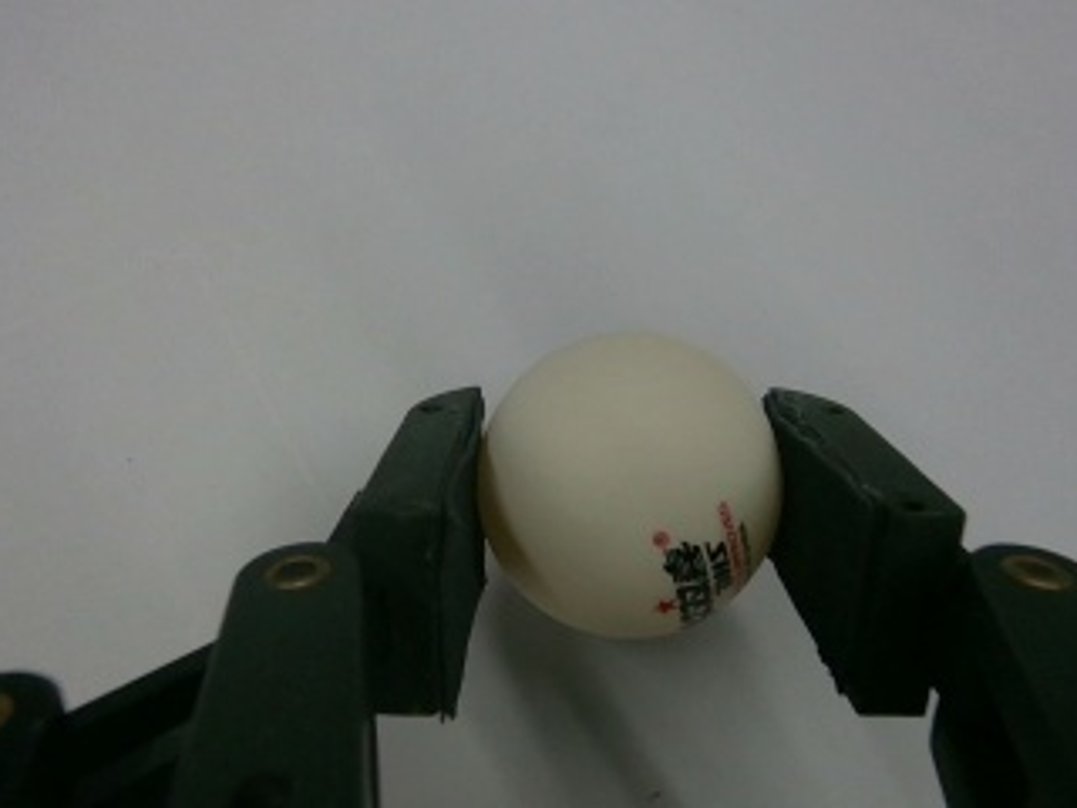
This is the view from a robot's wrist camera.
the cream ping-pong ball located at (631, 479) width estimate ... 3.2 cm
